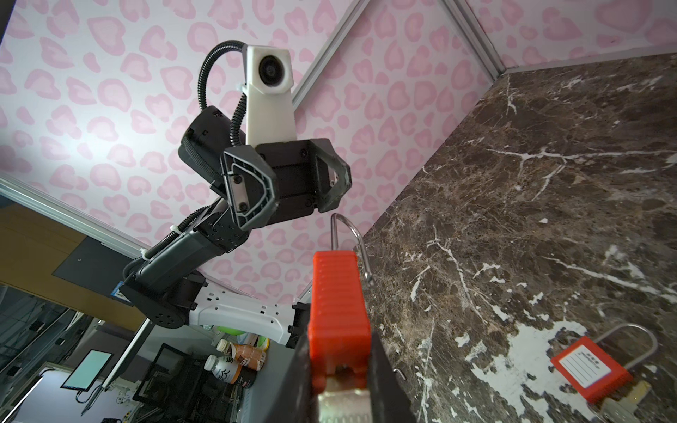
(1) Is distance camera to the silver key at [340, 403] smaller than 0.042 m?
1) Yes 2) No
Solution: 2
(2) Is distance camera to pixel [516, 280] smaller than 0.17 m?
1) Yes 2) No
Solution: 2
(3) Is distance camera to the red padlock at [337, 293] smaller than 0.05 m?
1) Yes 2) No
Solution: 2
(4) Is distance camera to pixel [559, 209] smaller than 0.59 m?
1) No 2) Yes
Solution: 2
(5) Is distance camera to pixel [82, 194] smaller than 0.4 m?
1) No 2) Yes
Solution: 1
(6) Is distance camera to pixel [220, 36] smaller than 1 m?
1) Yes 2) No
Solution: 1
